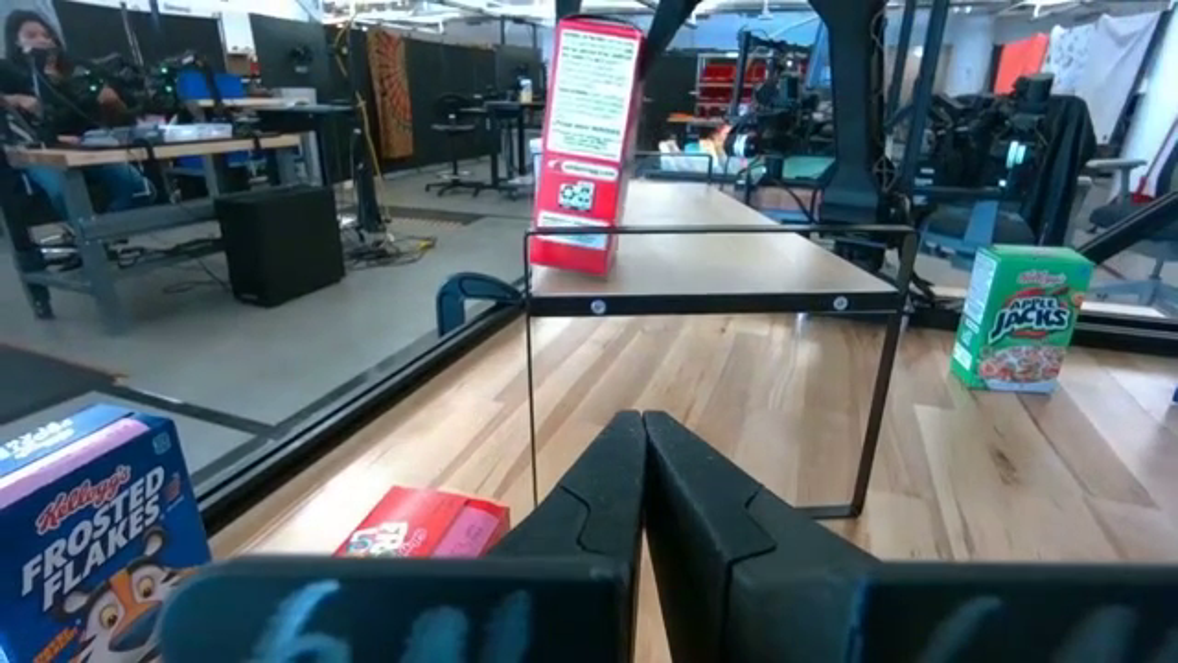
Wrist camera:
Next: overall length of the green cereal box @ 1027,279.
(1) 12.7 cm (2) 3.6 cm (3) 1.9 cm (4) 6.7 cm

1

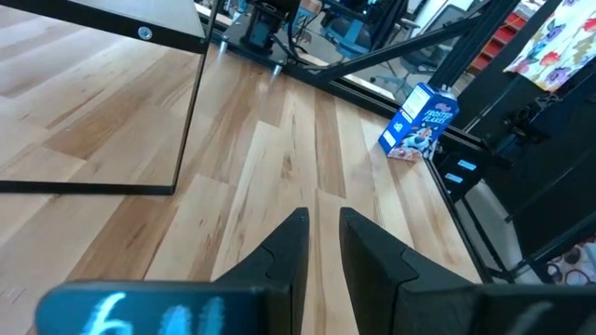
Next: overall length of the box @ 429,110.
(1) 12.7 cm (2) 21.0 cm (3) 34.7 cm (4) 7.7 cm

1

